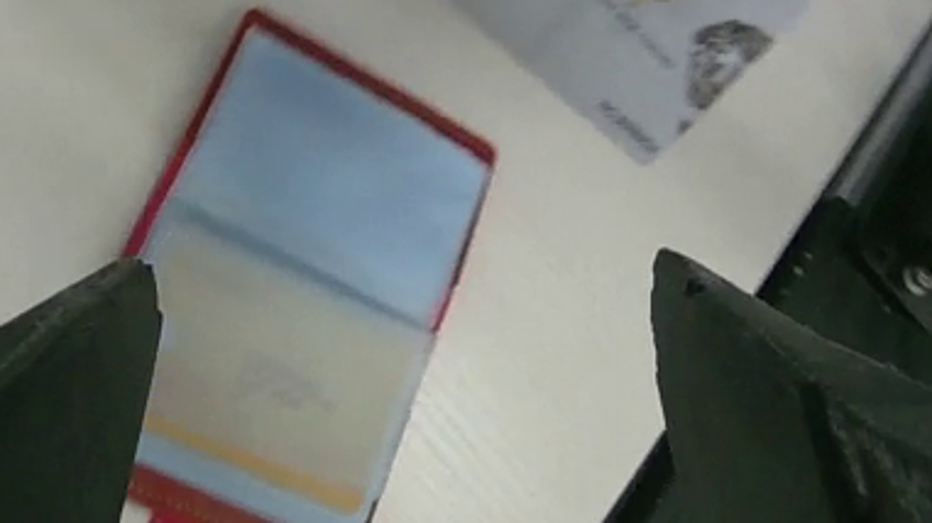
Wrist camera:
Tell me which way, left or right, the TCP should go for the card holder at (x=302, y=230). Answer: Left
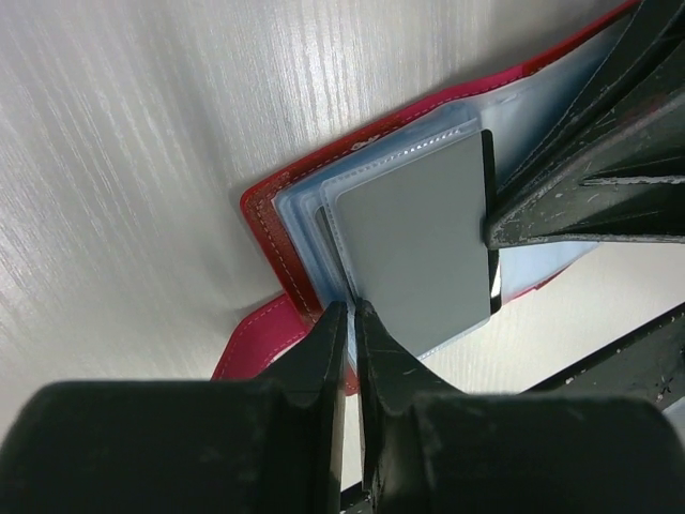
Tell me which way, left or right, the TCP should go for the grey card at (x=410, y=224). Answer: Right
